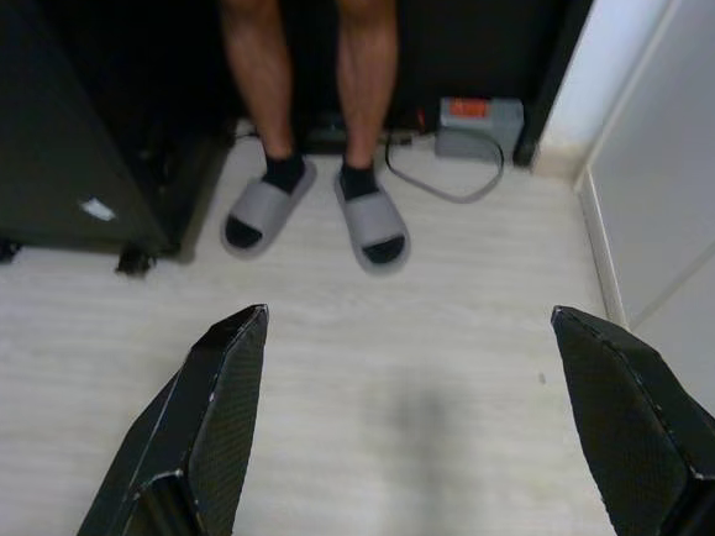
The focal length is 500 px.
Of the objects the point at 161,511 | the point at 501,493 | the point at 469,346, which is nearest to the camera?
the point at 161,511

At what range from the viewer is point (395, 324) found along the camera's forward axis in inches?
34.59

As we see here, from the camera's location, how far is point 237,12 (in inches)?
27.45

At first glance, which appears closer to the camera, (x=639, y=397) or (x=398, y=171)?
(x=639, y=397)

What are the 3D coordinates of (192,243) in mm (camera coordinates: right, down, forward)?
(-320, -46, 985)

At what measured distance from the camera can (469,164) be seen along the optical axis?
3.546 ft

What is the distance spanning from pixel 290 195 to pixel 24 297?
1.693 feet

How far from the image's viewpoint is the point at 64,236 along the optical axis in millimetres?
891

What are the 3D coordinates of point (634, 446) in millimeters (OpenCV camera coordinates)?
(43, 28, 79)

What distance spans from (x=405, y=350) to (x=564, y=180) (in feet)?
1.694

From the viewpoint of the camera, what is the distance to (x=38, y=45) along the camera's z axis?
0.548 m

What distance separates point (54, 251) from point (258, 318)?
41.07 inches

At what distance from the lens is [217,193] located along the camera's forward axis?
105.3 cm

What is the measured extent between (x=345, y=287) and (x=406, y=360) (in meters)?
0.177

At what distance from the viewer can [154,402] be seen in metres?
0.079

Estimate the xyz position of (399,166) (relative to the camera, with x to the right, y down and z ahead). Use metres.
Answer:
(0.091, -0.219, 1.086)

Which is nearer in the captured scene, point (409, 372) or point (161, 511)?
point (161, 511)

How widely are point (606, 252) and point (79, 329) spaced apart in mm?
927

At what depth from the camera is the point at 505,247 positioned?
0.960 metres

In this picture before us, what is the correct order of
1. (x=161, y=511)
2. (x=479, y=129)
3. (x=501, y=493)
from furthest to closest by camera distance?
(x=479, y=129) > (x=501, y=493) > (x=161, y=511)

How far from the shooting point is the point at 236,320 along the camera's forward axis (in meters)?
0.100

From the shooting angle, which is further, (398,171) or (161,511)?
(398,171)

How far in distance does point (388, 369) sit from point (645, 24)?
0.695 meters
